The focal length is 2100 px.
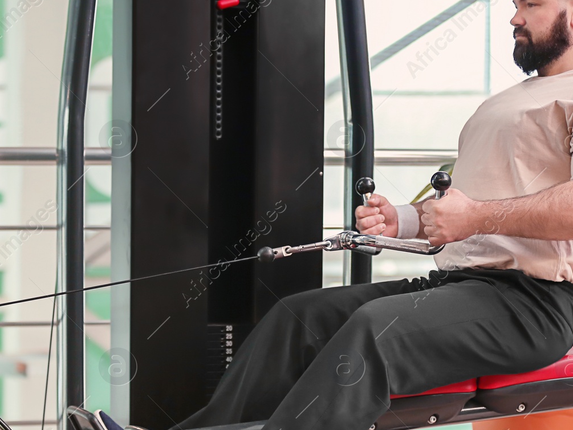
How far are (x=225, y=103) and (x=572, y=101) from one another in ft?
3.72

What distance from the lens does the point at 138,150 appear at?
463 centimetres

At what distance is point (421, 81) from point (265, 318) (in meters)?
17.0

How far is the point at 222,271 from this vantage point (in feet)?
16.1

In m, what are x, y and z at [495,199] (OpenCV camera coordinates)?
(0.39, -0.03, 3.98)

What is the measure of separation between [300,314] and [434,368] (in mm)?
517

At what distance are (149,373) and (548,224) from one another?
1.23m

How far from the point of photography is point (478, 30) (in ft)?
53.0

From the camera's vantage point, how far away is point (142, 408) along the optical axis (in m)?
4.61

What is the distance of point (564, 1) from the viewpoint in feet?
13.6

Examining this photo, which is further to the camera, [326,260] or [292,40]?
[326,260]

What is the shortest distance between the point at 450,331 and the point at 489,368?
0.12m

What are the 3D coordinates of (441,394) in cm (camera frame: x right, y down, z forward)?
(28, 33, 382)

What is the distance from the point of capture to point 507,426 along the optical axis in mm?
4737

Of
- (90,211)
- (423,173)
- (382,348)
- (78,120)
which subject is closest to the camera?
(382,348)

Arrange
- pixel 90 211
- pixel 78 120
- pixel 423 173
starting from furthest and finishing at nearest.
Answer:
pixel 423 173 > pixel 90 211 > pixel 78 120

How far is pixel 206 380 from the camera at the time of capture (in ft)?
15.6

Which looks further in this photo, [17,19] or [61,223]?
[17,19]

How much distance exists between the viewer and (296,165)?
4810 millimetres

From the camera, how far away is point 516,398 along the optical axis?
12.8 feet

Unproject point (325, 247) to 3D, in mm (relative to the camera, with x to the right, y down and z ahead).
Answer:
(73, 60, 3886)

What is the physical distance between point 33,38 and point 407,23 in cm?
503

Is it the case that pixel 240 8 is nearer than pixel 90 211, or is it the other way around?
pixel 240 8
